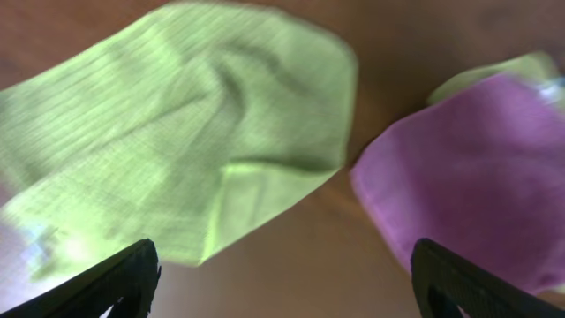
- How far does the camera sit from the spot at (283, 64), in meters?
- ~0.257 meters
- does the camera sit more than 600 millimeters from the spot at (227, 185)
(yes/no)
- no
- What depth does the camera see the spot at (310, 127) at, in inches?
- ~10.3 inches
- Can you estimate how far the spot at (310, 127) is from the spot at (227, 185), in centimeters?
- ~9.0 centimeters
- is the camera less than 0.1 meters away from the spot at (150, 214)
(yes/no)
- no
